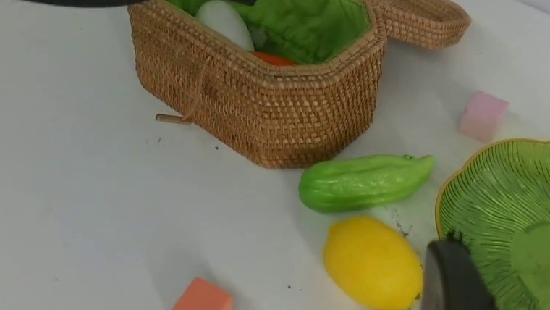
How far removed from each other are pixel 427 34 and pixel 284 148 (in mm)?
205

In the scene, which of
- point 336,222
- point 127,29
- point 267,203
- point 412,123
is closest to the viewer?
point 336,222

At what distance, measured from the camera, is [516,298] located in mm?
567

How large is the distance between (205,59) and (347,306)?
0.258 metres

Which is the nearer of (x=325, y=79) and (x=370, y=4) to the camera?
(x=325, y=79)

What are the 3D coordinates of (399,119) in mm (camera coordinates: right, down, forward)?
(135, -39, 718)

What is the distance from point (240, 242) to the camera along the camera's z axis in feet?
1.980

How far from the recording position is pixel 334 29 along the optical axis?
68.3cm

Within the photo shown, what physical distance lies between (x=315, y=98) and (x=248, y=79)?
6.3 cm

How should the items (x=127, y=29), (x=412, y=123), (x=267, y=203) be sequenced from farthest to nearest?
(x=127, y=29)
(x=412, y=123)
(x=267, y=203)

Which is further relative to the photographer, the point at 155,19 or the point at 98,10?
the point at 98,10

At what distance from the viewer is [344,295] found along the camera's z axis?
22.35 inches

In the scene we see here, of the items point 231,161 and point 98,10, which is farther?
point 98,10

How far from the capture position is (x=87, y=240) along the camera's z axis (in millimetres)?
603

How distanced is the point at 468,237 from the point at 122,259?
31.2cm

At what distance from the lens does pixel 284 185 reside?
65.0 centimetres

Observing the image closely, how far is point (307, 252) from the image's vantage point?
597 mm

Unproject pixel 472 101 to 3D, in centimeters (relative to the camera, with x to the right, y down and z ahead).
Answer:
(20.6, -5.6, 68.9)

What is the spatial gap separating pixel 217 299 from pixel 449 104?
1.195 ft

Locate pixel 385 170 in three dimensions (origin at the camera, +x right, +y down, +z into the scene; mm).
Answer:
(101, 14, 607)

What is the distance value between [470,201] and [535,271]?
81mm

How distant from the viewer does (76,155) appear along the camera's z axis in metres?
0.675

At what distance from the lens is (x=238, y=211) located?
62.8 centimetres
